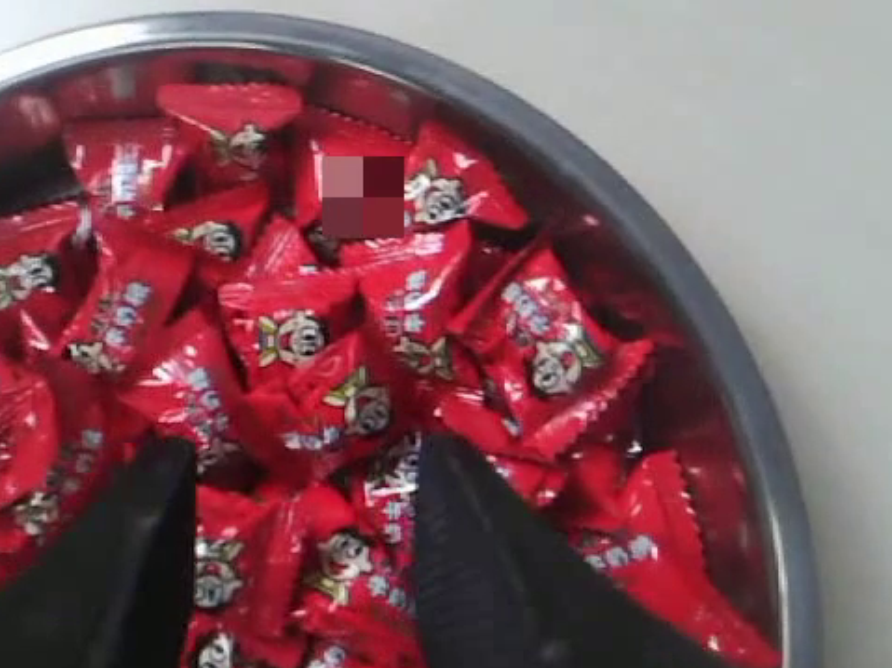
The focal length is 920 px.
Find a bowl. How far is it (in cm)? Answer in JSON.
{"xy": [706, 404], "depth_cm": 17.4}
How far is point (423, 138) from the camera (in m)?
0.196
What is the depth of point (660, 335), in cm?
18.1
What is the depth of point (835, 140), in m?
0.213
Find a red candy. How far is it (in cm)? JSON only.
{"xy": [125, 162], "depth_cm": 20.8}
